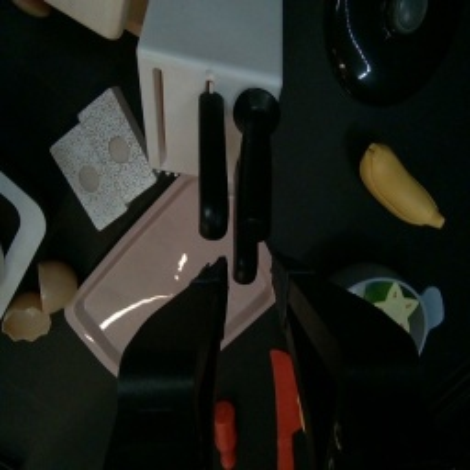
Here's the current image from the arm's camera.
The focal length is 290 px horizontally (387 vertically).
The z-distance from the camera to the pink tray is 31.8 cm.
The real-world length of the yellow banana comes to approximately 8.2 cm.
The yellow banana has a depth from the camera of 26.3 cm.
